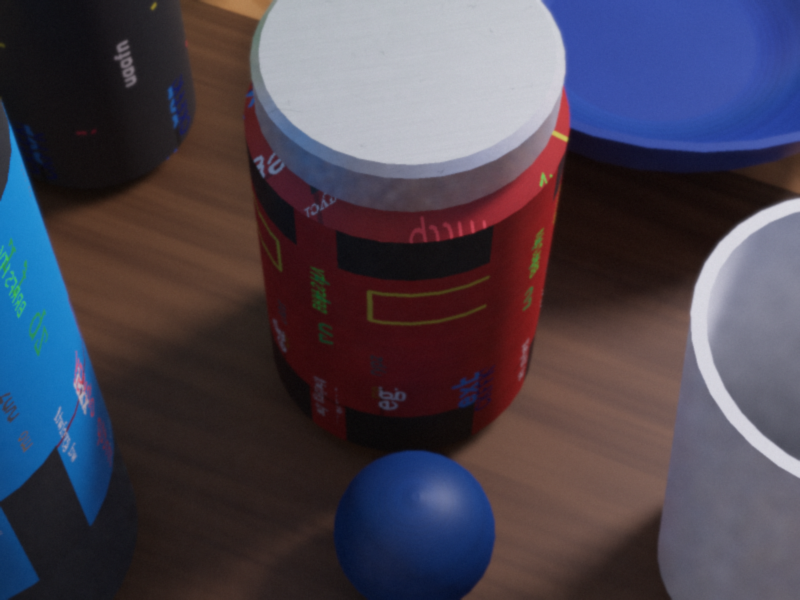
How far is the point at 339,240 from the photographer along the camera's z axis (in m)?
0.300

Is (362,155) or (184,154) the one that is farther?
(184,154)

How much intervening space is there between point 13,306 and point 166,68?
165mm

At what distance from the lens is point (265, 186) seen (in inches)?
12.10

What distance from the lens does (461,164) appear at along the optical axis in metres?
0.283

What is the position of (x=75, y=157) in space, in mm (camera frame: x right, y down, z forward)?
(-95, -42, 411)

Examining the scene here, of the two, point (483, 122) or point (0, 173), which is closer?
point (0, 173)

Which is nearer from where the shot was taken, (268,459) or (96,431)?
(96,431)

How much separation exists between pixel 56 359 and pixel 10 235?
41 mm

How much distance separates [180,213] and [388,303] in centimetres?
13.0

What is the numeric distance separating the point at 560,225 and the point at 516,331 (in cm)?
8.3

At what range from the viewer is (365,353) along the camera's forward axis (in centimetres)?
33.6

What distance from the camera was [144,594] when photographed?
359 millimetres

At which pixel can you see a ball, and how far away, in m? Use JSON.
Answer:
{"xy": [414, 529], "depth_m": 0.328}

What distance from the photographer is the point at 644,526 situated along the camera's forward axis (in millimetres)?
370

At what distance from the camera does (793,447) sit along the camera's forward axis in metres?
0.361

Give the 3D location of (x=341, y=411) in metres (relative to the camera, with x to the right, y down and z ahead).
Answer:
(-0.015, 0.029, 0.364)

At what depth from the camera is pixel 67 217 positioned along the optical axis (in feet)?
1.393
